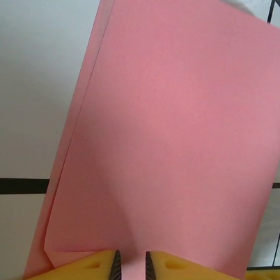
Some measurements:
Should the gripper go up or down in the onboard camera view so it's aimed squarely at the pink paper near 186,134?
Up.

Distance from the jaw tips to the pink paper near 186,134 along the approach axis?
0.030 m.

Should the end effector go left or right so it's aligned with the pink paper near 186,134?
Right.

